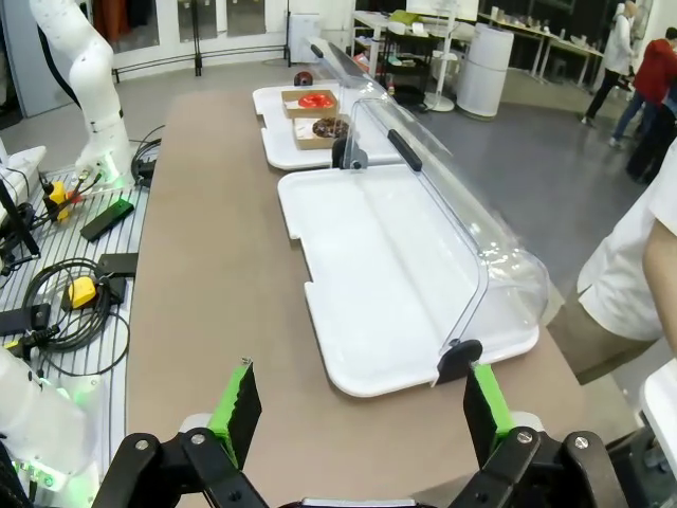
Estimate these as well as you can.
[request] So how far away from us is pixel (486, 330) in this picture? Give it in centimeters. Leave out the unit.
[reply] 41.9
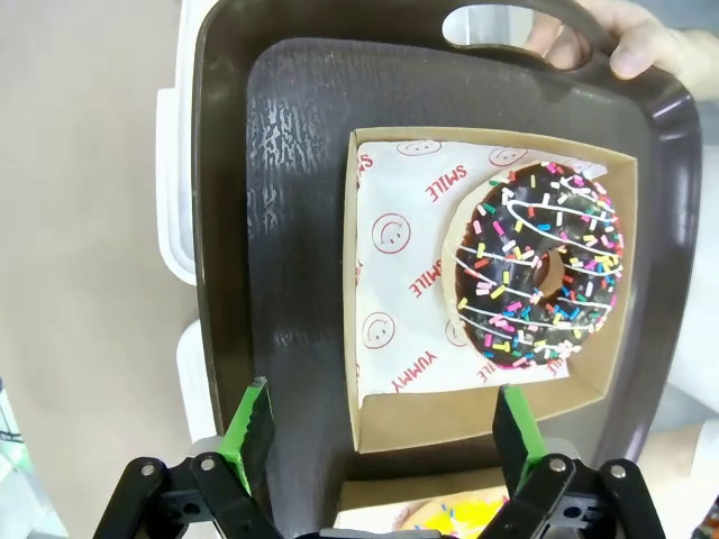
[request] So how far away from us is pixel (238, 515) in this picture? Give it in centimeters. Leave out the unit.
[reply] 7.8
